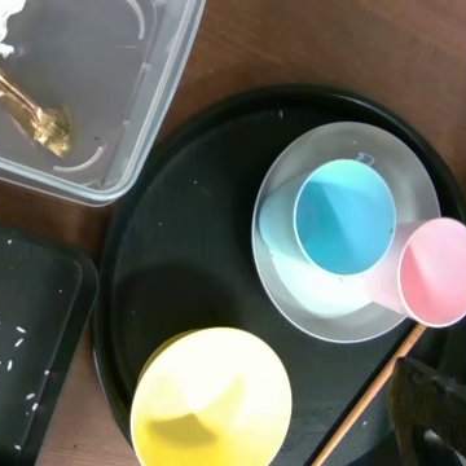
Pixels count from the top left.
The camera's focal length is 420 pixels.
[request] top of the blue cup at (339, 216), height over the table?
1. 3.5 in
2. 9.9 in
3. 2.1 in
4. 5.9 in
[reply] 1
